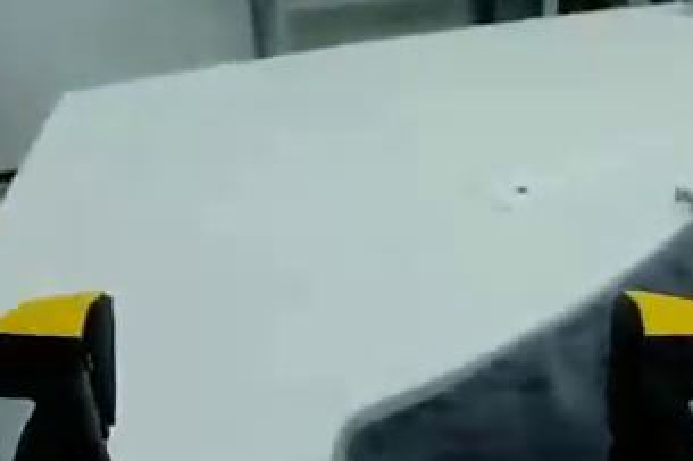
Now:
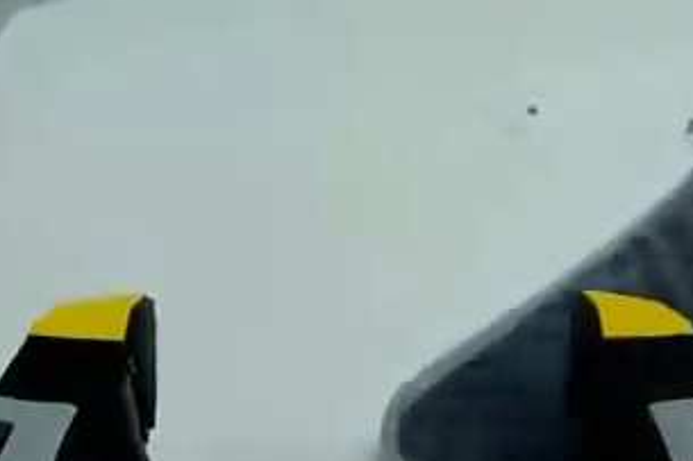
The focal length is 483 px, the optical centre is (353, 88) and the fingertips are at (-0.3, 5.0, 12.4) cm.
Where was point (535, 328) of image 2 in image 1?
[489, 378]
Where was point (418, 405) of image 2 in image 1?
[369, 430]
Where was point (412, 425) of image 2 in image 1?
[363, 446]
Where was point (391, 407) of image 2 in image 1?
[343, 431]
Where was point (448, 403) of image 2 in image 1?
[398, 432]
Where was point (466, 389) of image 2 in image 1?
[417, 423]
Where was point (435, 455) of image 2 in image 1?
out of view
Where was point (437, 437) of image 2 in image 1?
[387, 458]
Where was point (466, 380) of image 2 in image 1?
[418, 417]
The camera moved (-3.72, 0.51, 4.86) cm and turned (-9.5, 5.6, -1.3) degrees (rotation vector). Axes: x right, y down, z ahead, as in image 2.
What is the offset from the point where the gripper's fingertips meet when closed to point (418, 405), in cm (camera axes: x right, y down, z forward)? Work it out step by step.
In image 1: (369, 430)
Lens distortion: too large to triangulate
Depth: about 15.2 cm
Right of the camera: about 2.4 cm
Down from the camera: about 11.9 cm
From the fingertips = (right, down, depth) - fingertips = (2.4, 11.9, 15.2) - (-0.3, 5.0, 12.4) = (2.7, 6.9, 2.8) cm
If I closed now, would that point be between the fingertips? no
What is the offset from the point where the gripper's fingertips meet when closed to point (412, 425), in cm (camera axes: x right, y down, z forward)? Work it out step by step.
In image 1: (363, 446)
Lens distortion: too large to triangulate
Depth: about 14.4 cm
Right of the camera: about 2.2 cm
Down from the camera: about 12.3 cm
From the fingertips = (right, down, depth) - fingertips = (2.2, 12.3, 14.4) - (-0.3, 5.0, 12.4) = (2.5, 7.3, 2.0) cm
If I closed now, would that point be between the fingertips? no
